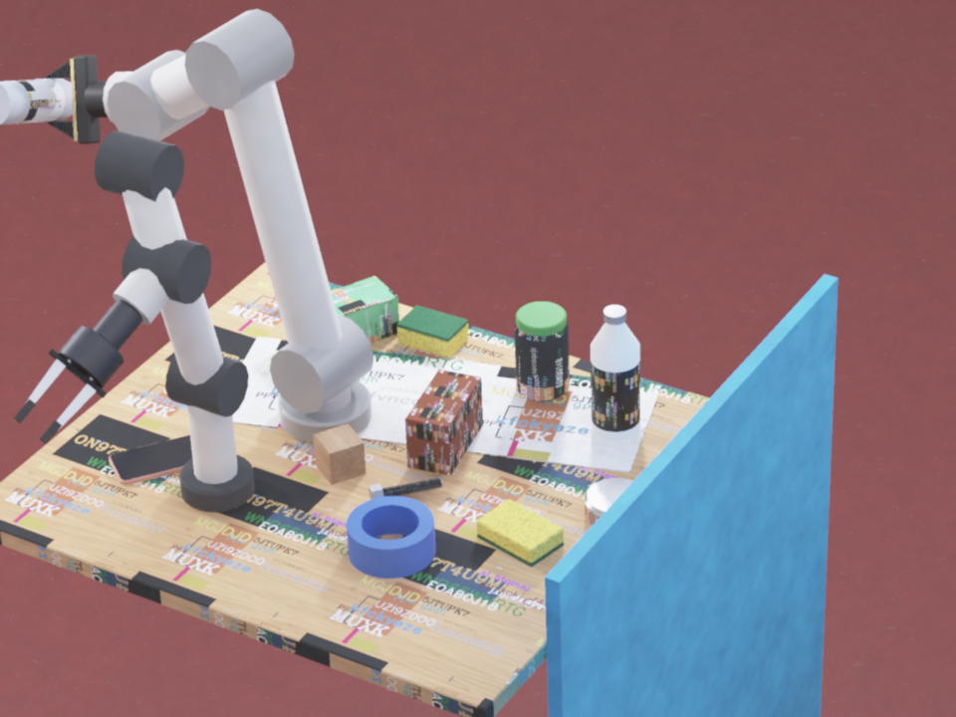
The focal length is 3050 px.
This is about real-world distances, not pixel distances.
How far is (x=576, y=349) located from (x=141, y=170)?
2219 millimetres

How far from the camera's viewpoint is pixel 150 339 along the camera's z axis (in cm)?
591.3

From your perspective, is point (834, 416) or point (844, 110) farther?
point (844, 110)

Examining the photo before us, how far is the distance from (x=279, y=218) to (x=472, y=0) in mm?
3045

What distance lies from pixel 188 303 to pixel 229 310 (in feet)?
2.517

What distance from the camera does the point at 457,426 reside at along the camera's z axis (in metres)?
4.136

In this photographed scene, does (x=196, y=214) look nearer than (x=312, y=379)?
No

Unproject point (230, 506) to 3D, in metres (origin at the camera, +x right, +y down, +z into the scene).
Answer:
(-0.332, 0.198, 4.093)

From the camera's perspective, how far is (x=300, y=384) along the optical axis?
4181 mm

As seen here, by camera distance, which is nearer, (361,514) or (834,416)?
(361,514)

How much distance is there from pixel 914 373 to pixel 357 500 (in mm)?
1902

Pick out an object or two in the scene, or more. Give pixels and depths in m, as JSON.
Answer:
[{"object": "block", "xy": [340, 454], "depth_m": 4.122}]

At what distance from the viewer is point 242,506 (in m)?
4.108

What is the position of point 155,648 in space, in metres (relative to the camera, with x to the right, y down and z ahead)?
(-0.542, 0.488, 5.128)

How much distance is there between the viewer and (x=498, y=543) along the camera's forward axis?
4004 mm

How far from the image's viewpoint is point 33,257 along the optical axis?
617.6cm

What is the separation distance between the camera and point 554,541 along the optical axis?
3.991 meters

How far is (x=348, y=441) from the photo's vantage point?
4.134 metres
